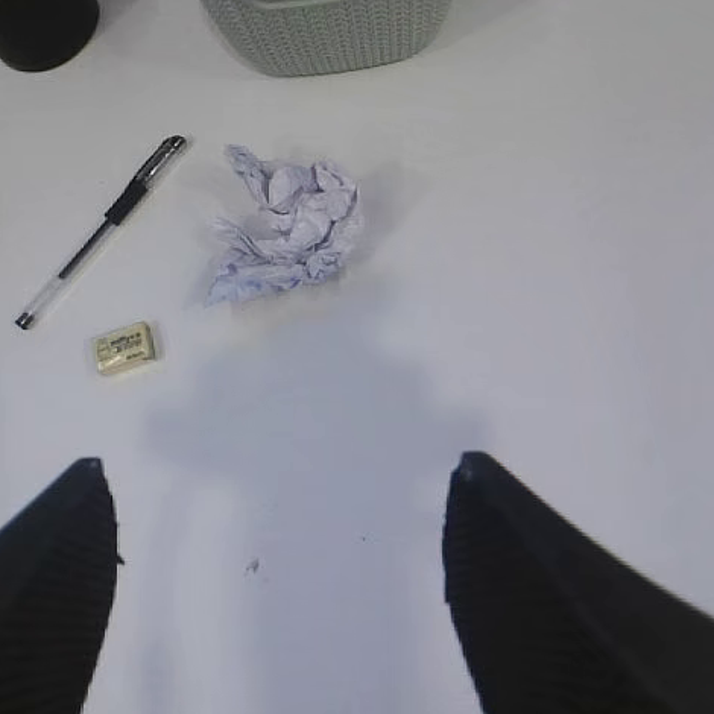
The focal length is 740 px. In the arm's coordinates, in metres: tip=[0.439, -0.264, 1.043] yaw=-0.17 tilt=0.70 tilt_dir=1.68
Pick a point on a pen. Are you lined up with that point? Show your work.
Pen: pixel (172, 148)
Going straight down, the gripper lands at: (387, 494)
Gap right in the picture ≈ -0.122 m
Gap up in the picture ≈ 0.210 m
Picture right, in the arm's axes = (cos(yaw), sin(yaw)) = (cos(-0.17), sin(-0.17)) = (0.986, -0.169)
Picture up, in the arm's axes = (-sin(yaw), cos(yaw)) = (0.169, 0.986)
Move = gap right × picture right + gap up × picture up = -0.122 × (0.986, -0.169) + 0.210 × (0.169, 0.986) = (-0.085, 0.228) m
Target = tip + move = (0.439, -0.264) + (-0.085, 0.228) = (0.354, -0.036) m
Length of the move = √((-0.085)² + 0.228²) = 0.243 m
Lined up (within 0.02 m)? 0.243 ≥ 0.02, so no
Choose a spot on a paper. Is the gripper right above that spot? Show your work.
Paper: pixel (300, 236)
Going straight down, the gripper lands at: (387, 494)
Gap right in the picture ≈ -0.038 m
Gap up in the picture ≈ 0.134 m
Picture right, in the arm's axes = (cos(yaw), sin(yaw)) = (cos(-0.17), sin(-0.17)) = (0.986, -0.169)
Picture up, in the arm's axes = (-sin(yaw), cos(yaw)) = (0.169, 0.986)
Move = gap right × picture right + gap up × picture up = -0.038 × (0.986, -0.169) + 0.134 × (0.169, 0.986) = (-0.015, 0.139) m
Target = tip + move = (0.439, -0.264) + (-0.015, 0.139) = (0.424, -0.125) m
Length of the move = √((-0.015)² + 0.139²) = 0.140 m
Lined up (within 0.02 m)? 0.140 ≥ 0.02, so no
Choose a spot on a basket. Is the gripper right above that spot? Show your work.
Basket: pixel (374, 26)
Going straight down, the gripper lands at: (387, 494)
Gap right in the picture ≈ 0.007 m
Gap up in the picture ≈ 0.245 m
Picture right, in the arm's axes = (cos(yaw), sin(yaw)) = (cos(-0.17), sin(-0.17)) = (0.986, -0.169)
Picture up, in the arm's axes = (-sin(yaw), cos(yaw)) = (0.169, 0.986)
Move = gap right × picture right + gap up × picture up = 0.007 × (0.986, -0.169) + 0.245 × (0.169, 0.986) = (0.048, 0.240) m
Target = tip + move = (0.439, -0.264) + (0.048, 0.240) = (0.487, -0.024) m
Length of the move = √(0.048² + 0.240²) = 0.245 m
Lined up (within 0.02 m)? 0.245 ≥ 0.02, so no
